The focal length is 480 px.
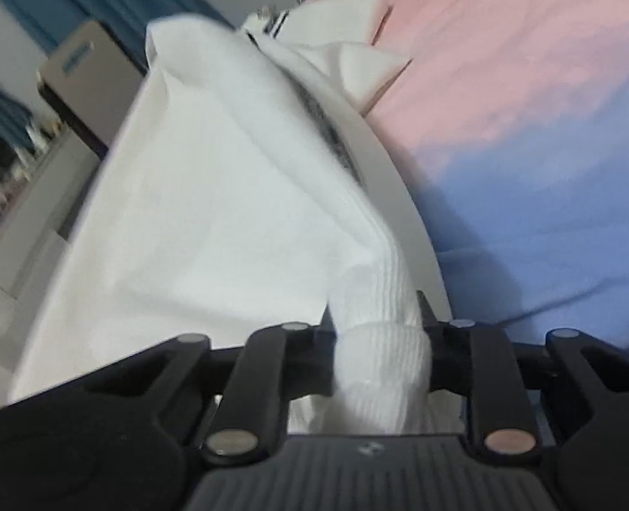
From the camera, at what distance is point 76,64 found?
129.1 centimetres

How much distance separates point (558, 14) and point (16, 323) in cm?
144.6

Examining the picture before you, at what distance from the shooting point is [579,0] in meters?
0.213

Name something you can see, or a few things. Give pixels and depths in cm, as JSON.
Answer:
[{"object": "bedsheet", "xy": [589, 64], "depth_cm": 18.8}, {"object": "grey cabinet", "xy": [39, 205], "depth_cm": 135.2}]

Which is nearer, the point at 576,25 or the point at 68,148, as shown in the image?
the point at 576,25

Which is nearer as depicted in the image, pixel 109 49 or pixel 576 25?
pixel 576 25

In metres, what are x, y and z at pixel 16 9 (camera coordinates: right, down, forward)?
(-1.476, -1.089, 1.709)

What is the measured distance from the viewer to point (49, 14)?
174.4 centimetres

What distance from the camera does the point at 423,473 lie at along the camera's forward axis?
2.22 inches

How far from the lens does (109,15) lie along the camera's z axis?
5.711 ft

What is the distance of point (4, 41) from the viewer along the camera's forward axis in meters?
1.773

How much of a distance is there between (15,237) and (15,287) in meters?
0.155

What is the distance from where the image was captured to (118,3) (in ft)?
5.493

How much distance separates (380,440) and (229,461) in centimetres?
2.1

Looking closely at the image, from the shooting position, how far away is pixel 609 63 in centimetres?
18.0

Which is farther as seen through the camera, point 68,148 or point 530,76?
point 68,148

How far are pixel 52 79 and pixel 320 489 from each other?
4.957 feet

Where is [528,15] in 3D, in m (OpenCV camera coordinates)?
(0.127, -0.143, 0.238)
